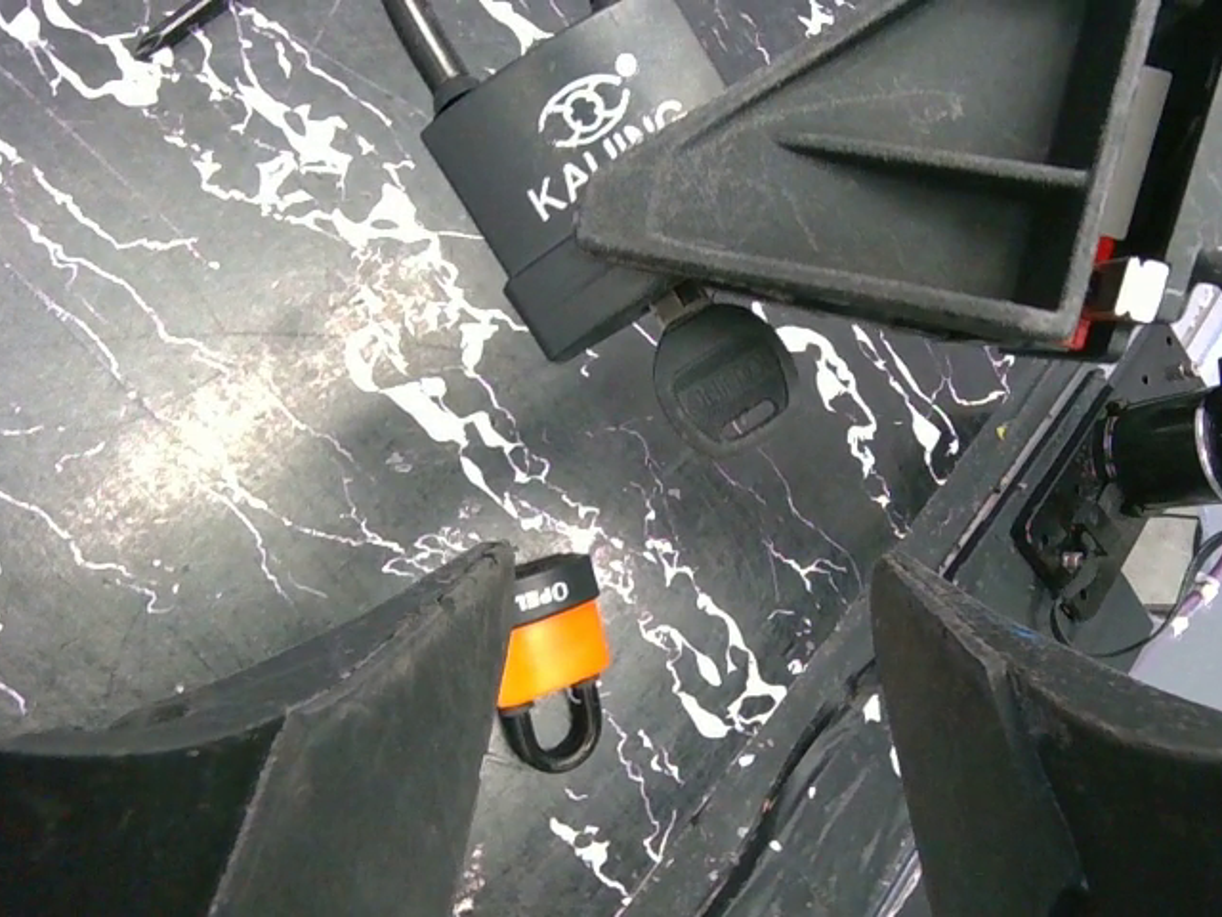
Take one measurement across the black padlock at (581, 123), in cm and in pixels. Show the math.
Real span ~ 4.9 cm
Opposite edges: (457, 191), (706, 57)
Apparent span = sqrt((706 - 457)**2 + (191 - 57)**2) = 283 px
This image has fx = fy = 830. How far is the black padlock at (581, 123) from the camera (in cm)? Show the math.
Distance = focal length * real span / apparent span = 830 * 4.9 / 283 = 14.4 cm
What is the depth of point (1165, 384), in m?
0.500
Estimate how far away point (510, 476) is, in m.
0.299
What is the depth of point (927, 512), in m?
0.400
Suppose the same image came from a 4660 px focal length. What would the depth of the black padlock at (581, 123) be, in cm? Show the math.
Distance = focal length * real span / apparent span = 4660 * 4.9 / 283 = 80.7 cm
